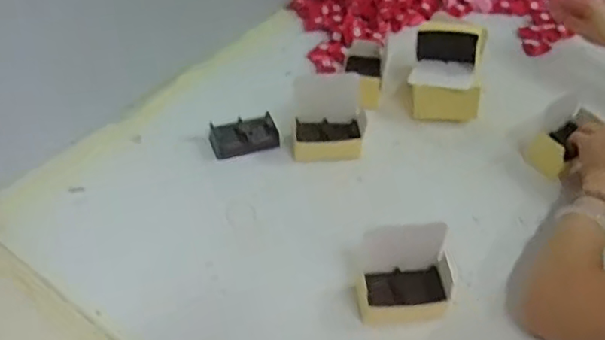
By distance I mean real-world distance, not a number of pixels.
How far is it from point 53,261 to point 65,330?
9.8 centimetres

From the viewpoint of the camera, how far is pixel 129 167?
80.8 centimetres

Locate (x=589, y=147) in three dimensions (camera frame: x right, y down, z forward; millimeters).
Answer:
(386, -30, 789)

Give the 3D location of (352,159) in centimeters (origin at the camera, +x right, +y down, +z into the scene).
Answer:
(7.0, -1.4, 83.1)

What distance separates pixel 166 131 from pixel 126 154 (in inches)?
2.75

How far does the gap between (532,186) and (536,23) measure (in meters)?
0.430

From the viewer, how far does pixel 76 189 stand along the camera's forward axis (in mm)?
779

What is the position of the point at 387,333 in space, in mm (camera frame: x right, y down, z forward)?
(94, 182, 652)

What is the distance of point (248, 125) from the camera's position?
33.18 inches

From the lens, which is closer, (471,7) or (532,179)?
(532,179)

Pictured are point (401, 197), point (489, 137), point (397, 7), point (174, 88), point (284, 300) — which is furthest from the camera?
point (397, 7)

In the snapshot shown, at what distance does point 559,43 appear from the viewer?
1054 mm

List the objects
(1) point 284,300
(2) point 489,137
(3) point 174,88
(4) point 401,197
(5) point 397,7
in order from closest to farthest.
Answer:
(1) point 284,300 < (4) point 401,197 < (2) point 489,137 < (3) point 174,88 < (5) point 397,7

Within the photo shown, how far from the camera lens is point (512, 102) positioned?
92.0 centimetres

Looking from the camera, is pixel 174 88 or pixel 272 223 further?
pixel 174 88

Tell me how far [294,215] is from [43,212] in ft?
1.035

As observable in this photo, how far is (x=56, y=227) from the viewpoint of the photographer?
72.8 centimetres

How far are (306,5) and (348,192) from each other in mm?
437

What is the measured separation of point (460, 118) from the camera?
892mm

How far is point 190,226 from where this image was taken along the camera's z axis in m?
0.748

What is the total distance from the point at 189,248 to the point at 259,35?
464 millimetres

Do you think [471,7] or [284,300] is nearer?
[284,300]

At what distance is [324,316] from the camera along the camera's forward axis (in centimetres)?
67.3
